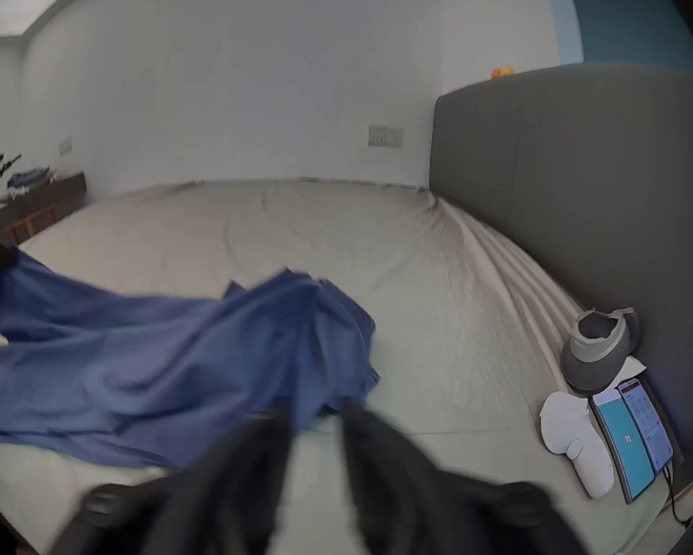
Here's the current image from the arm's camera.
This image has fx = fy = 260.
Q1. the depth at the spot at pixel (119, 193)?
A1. 117.4cm, roughly.

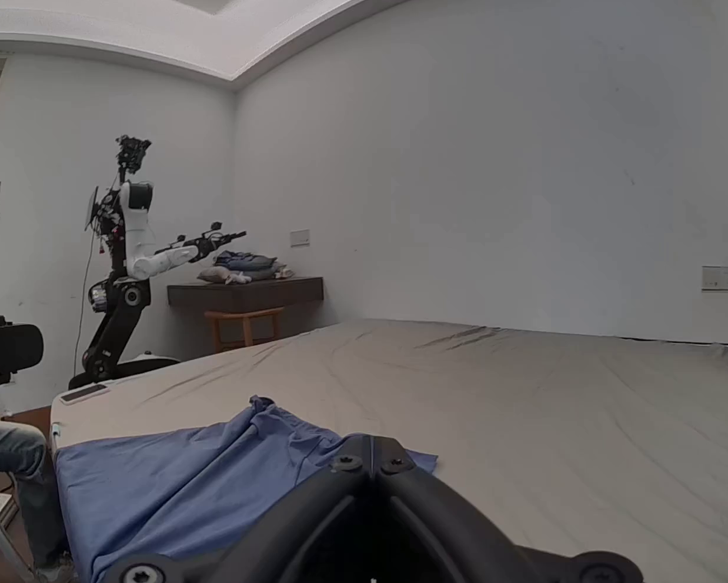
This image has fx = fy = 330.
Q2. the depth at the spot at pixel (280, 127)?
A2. 207.1cm, roughly.

